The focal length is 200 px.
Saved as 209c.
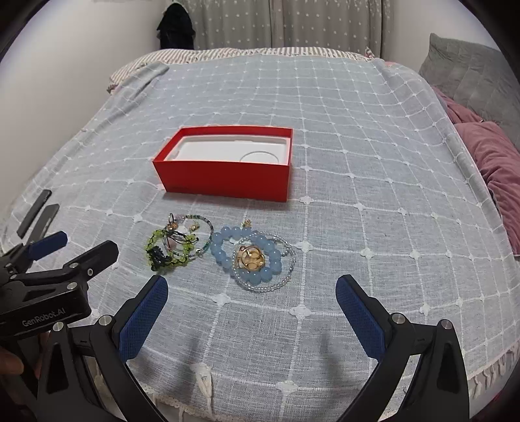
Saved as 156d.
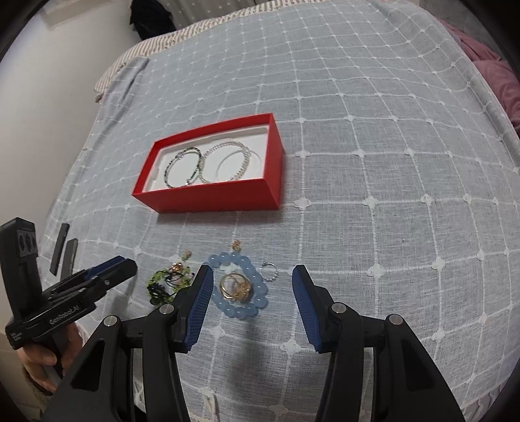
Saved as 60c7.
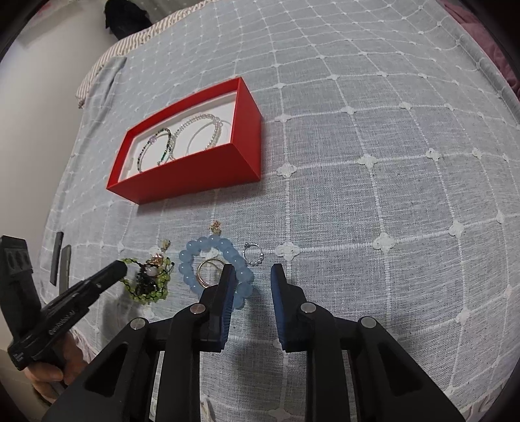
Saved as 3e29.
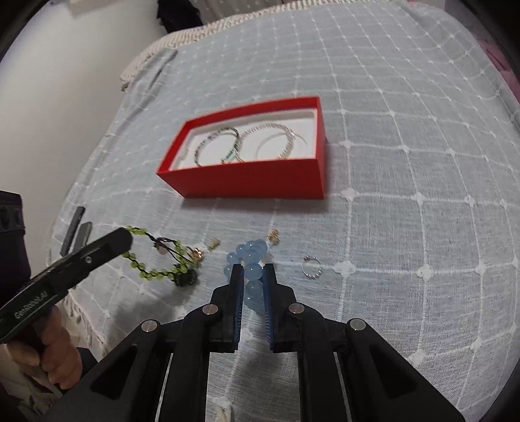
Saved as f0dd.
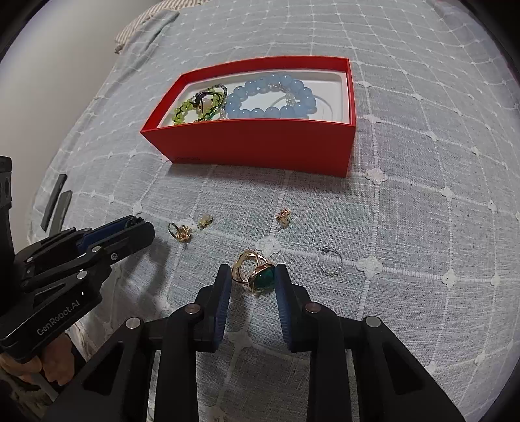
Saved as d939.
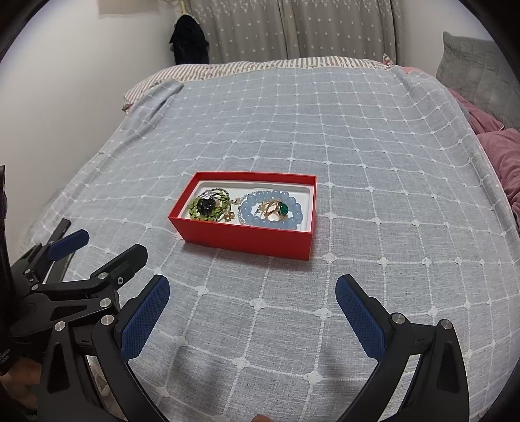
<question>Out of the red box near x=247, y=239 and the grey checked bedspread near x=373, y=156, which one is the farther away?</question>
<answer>the grey checked bedspread</answer>
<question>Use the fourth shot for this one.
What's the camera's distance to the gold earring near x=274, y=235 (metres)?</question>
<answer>0.183 metres</answer>
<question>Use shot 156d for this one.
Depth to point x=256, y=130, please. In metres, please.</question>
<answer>0.214 metres</answer>
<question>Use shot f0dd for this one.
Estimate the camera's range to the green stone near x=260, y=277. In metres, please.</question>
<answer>0.124 metres</answer>
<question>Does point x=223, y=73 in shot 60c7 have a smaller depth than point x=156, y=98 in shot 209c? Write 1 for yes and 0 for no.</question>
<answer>1</answer>
